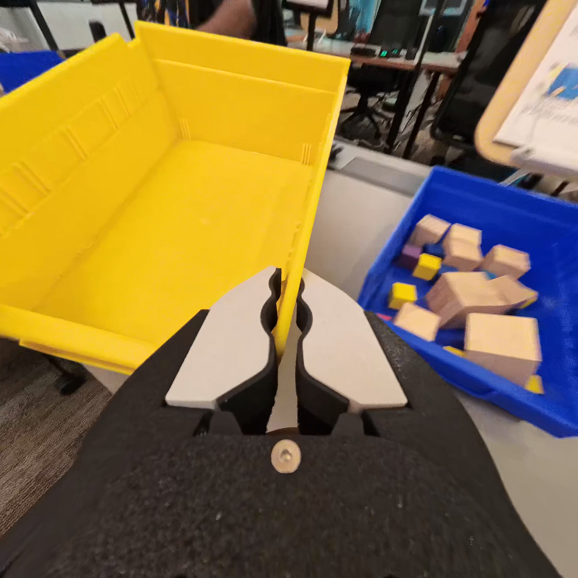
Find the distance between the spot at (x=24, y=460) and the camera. Roughly 741mm.
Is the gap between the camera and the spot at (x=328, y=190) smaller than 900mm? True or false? True.
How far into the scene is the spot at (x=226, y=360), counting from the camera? Roughly 74mm.
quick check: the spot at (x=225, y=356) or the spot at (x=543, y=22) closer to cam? The spot at (x=225, y=356).
